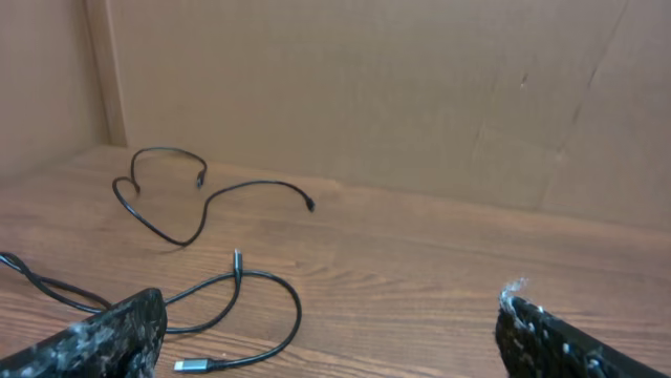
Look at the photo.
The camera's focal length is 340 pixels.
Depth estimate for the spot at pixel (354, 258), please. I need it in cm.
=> about 45.3 centimetres
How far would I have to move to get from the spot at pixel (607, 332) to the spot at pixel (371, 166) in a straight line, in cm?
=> about 41.1 centimetres
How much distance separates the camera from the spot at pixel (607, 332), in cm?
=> about 38.1 centimetres
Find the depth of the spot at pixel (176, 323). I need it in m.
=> about 0.333 metres
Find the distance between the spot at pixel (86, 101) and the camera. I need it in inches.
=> about 25.8 inches
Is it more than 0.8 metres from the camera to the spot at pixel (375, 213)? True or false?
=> false
